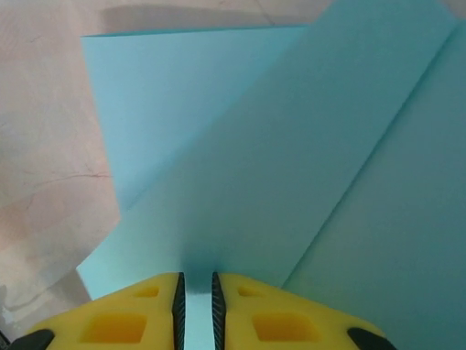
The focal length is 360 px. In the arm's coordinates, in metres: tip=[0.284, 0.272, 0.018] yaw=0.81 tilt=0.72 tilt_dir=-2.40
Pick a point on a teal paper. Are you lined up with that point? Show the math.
Teal paper: at (399, 259)
Going straight down, the gripper lands at: (211, 279)
Error right in the image ≈ 0.039 m
Error up in the image ≈ 0.022 m
Image right, in the arm's axes = (cos(yaw), sin(yaw)) = (cos(0.81), sin(0.81)) = (0.689, 0.724)
Image up, in the arm's axes = (-sin(yaw), cos(yaw)) = (-0.724, 0.689)
Move = error right × image right + error up × image up = 0.039 × (0.689, 0.724) + 0.022 × (-0.724, 0.689) = (0.011, 0.043) m
Goal = tip + move = (0.284, 0.272) + (0.011, 0.043) = (0.295, 0.315) m
Length of the move = √(0.011² + 0.043²) = 0.044 m
Lined up (within 0.02 m)? 0.044 ≥ 0.02, so no
